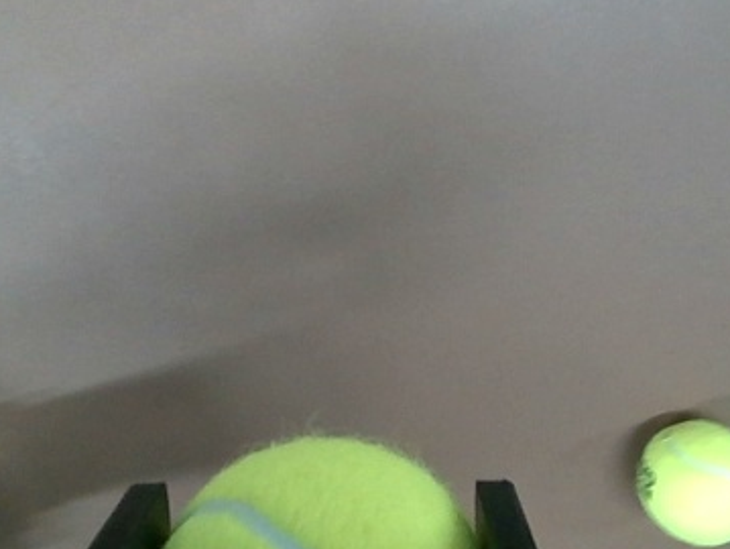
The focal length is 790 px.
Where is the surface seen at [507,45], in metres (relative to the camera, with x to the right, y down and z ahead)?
(0.077, -0.123, 0.416)

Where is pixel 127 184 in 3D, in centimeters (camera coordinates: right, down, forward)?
(-14.1, -5.4, 46.7)

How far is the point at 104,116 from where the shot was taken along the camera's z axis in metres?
0.454

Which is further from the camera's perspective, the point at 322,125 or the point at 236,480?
the point at 322,125

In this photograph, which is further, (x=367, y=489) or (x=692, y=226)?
(x=692, y=226)

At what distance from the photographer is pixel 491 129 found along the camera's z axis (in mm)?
433

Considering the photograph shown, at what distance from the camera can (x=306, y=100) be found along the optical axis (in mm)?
438

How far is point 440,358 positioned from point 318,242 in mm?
103

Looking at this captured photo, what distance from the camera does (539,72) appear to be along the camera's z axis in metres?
0.419

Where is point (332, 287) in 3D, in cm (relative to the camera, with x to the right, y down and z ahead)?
(-1.9, 0.8, 47.6)

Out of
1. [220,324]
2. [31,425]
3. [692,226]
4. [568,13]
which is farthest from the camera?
[31,425]

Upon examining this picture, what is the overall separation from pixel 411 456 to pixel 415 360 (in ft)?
0.223

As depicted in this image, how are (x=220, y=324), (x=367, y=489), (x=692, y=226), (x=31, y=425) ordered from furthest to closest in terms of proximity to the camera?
(x=31, y=425) → (x=220, y=324) → (x=692, y=226) → (x=367, y=489)

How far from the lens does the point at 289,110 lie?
441 millimetres

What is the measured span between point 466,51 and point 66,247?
269 mm

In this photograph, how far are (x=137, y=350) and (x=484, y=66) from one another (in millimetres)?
278

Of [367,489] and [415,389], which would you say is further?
[415,389]

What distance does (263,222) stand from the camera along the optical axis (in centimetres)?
46.6

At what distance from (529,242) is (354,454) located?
324 mm

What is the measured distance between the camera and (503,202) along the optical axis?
446 mm

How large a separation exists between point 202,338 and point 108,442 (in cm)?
10.5

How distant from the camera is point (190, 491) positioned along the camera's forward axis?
539 mm

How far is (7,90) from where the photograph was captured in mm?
455
